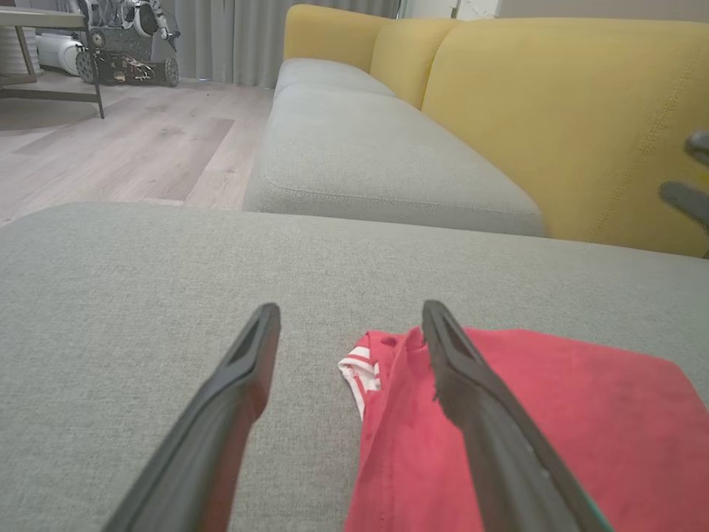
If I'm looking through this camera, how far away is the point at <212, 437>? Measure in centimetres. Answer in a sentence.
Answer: The camera is separated from the point at <212, 437> by 6.3 cm.
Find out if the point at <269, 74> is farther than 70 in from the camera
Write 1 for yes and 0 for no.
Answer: 1
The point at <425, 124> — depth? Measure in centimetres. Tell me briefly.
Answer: The point at <425, 124> sits 104.8 cm from the camera.
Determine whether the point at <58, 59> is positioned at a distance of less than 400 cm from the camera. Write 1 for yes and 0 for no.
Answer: 1
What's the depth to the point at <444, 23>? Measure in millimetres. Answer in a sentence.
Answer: The distance between the lens and the point at <444, 23> is 1534 mm.
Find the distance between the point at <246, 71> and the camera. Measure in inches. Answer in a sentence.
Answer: In this image, the depth of the point at <246, 71> is roughly 131.1 in.
